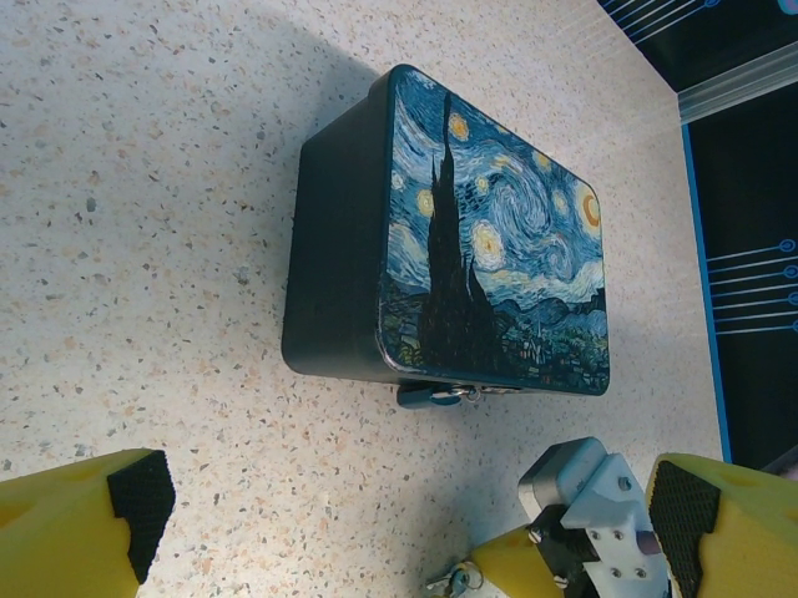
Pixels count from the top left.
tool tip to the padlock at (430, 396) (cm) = 16
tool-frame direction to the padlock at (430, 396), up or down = down
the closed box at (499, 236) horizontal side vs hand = right
